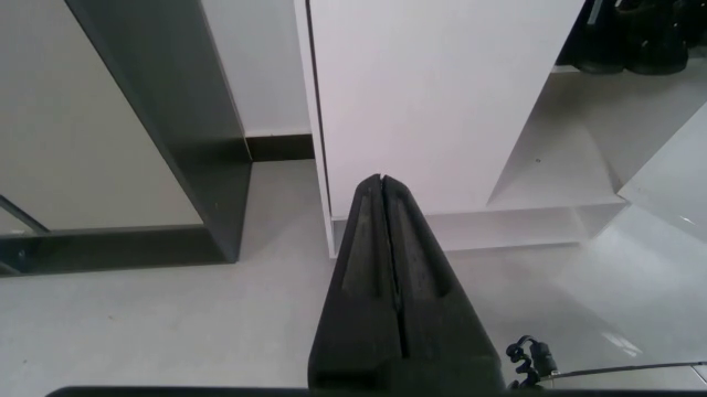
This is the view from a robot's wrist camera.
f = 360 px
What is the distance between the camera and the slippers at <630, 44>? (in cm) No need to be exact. 34 centimeters
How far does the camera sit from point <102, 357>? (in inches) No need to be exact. 18 inches
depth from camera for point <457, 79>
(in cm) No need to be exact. 29 centimeters
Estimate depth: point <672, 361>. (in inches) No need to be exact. 18 inches
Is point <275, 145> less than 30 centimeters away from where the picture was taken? nope
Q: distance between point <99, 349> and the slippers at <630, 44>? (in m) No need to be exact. 0.70 meters
